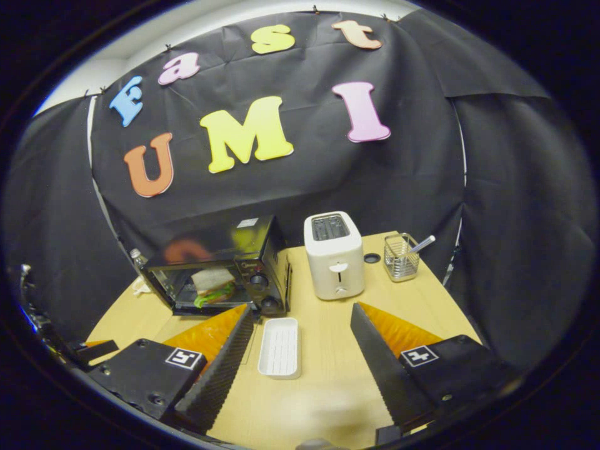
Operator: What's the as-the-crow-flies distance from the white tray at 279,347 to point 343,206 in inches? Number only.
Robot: 23.0
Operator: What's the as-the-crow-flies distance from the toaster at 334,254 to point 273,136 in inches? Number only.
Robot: 21.9
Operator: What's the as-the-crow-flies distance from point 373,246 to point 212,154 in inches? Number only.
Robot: 28.0
